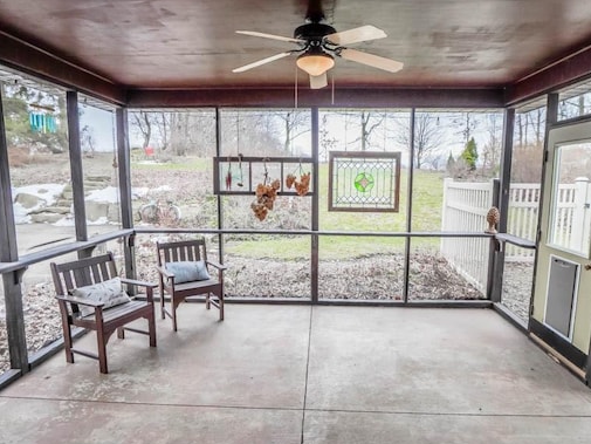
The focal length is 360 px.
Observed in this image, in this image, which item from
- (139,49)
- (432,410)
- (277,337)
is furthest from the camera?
(277,337)

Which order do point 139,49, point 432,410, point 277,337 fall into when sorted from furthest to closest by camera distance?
point 277,337 > point 139,49 > point 432,410

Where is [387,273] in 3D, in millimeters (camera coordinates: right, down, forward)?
(1245, 689, 4765)

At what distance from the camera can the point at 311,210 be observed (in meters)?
4.43

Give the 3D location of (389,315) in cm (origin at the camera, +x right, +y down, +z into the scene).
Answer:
(109, 109, 413)

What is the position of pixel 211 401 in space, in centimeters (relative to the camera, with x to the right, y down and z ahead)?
(-59, 128, 263)

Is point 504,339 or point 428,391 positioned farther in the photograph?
point 504,339

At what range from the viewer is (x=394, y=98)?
4.10 metres

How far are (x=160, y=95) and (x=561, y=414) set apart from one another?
4850mm

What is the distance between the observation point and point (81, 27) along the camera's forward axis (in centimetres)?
263

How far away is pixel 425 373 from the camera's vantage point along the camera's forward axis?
114 inches

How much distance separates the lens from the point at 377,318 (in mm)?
4064

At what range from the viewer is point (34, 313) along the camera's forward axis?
3574 millimetres

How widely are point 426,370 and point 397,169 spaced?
2234mm

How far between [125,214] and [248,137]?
180 cm

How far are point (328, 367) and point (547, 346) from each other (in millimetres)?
2087

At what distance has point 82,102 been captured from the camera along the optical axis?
3.94m

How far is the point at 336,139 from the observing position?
435 cm

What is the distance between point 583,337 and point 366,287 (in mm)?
2359

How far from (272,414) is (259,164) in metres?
2.76

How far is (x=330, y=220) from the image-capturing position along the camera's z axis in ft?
14.5

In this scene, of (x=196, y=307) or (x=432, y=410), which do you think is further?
(x=196, y=307)

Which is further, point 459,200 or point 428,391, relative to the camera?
point 459,200
